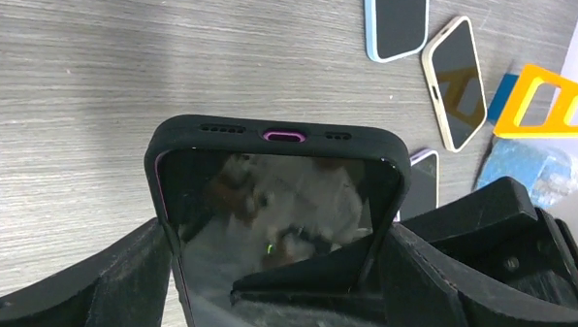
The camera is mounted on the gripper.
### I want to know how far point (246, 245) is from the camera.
Approximately 0.142 meters.

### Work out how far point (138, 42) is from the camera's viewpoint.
Approximately 0.281 meters.

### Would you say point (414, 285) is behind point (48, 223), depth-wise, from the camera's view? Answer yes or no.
No.

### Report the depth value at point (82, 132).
Approximately 0.277 meters.

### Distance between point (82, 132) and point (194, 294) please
Approximately 0.168 meters.

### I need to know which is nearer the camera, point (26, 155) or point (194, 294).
Point (194, 294).

